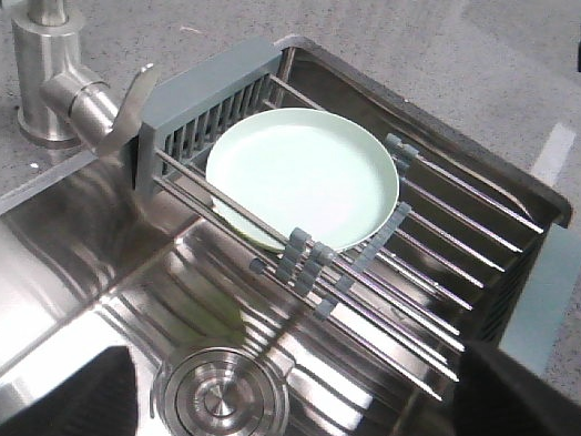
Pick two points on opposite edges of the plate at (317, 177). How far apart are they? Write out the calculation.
True size ~ 17.7 cm
Edge pixels: (239, 123), (383, 222)
Size in the image = sqrt((383 - 239)**2 + (222 - 123)**2) = 175 px
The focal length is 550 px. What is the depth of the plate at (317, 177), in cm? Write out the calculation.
Distance = focal length * true size / size in the image = 550 * 17.7 / 175 = 55.6 cm
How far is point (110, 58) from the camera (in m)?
0.500
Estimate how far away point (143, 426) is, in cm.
50.7
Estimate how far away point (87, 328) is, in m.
0.540
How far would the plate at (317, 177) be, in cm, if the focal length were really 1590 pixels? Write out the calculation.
Distance = focal length * true size / size in the image = 1590 * 17.7 / 175 = 160.8 cm
